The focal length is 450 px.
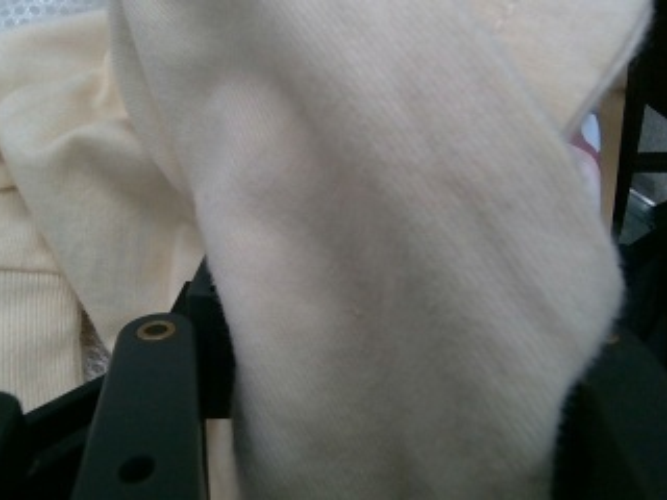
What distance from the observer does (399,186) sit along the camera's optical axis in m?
0.06

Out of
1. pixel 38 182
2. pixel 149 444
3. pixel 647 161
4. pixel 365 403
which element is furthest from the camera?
pixel 647 161

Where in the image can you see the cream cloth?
(401, 259)

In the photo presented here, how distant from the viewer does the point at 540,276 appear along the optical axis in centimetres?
5.7

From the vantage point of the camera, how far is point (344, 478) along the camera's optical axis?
0.239 ft

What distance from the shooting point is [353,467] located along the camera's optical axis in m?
0.07

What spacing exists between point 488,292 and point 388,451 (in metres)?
0.03

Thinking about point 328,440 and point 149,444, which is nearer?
point 149,444

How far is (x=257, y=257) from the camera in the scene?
72 mm

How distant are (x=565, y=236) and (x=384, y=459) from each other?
42mm

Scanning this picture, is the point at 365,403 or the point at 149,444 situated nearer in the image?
the point at 149,444

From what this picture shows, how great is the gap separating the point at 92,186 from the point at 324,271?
0.251 ft

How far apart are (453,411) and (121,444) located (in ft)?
0.14

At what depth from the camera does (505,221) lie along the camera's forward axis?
57 mm

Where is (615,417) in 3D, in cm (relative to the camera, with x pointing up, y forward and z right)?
(-2.0, 5.6, 3.4)

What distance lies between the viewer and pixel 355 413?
0.07 meters

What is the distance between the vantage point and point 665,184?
1.29 meters

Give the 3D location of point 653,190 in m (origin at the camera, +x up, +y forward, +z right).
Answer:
(0.164, 1.309, 0.879)
